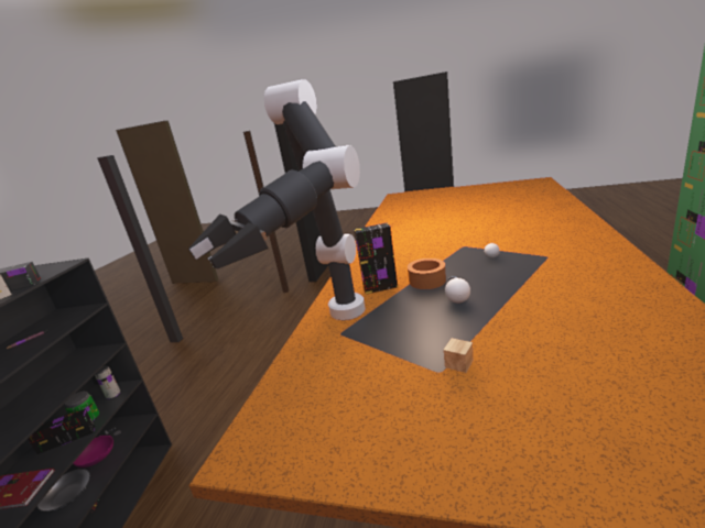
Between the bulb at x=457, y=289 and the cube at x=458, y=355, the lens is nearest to the cube.
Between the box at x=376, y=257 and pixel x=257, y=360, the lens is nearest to the box at x=376, y=257.
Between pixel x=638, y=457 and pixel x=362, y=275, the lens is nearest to pixel x=638, y=457.
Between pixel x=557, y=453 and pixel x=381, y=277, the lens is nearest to pixel x=557, y=453.
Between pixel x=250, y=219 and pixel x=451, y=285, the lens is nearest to pixel x=250, y=219.
